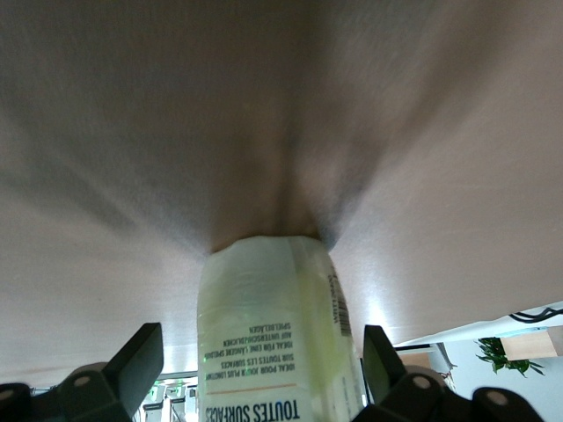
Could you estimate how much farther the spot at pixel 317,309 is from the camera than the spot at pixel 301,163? 3.4 cm
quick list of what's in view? labelled container, black gripper fingers, flat surface, green plant, black cable
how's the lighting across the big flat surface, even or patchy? It's patchy, with dark shadows toward the top middle and brighter areas lower down.
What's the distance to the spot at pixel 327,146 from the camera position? 10.2 cm
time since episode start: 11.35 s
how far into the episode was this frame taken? It was taken 11.35 s into the episode.
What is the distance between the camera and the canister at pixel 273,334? 13.4 cm
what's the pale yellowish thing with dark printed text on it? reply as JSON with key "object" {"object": "cylindrical container with a printed label"}
